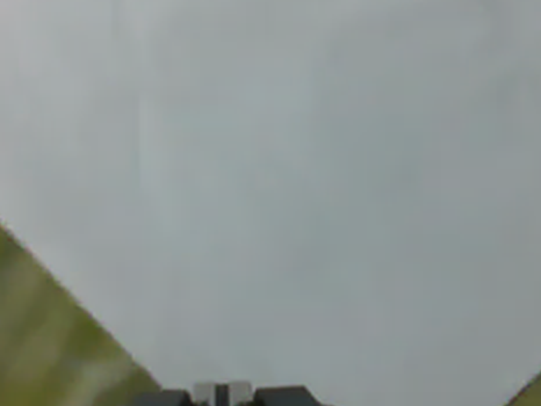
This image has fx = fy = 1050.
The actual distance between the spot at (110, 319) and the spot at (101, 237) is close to 2.9 cm.
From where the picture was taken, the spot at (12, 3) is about 36.3 cm away.
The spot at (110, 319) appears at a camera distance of 37.9 cm.
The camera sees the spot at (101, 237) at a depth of 37.5 cm.
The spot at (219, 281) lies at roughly 37.7 cm from the camera.
